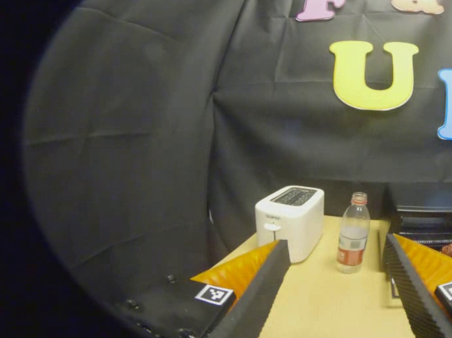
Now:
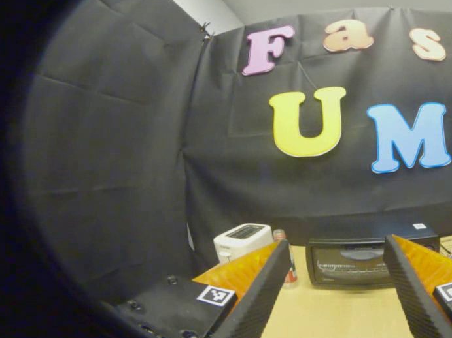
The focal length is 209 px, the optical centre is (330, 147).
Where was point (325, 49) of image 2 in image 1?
[393, 8]
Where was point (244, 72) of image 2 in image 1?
[299, 17]
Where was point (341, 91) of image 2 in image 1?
[413, 48]
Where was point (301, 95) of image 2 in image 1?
[368, 45]
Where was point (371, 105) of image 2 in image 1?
[442, 68]
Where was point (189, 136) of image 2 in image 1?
[223, 80]
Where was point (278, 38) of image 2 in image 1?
out of view
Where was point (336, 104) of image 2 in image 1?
[408, 60]
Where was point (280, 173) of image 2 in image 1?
[333, 128]
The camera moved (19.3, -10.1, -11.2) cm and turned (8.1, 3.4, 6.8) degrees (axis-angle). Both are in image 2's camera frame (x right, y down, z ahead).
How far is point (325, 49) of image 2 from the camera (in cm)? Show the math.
Same point in image 1: (393, 8)
Lens distortion: too large to triangulate
Depth ≈ 97.4 cm
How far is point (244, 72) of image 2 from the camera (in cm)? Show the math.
Same point in image 1: (299, 17)
Lens distortion: too large to triangulate
Depth ≈ 99.8 cm
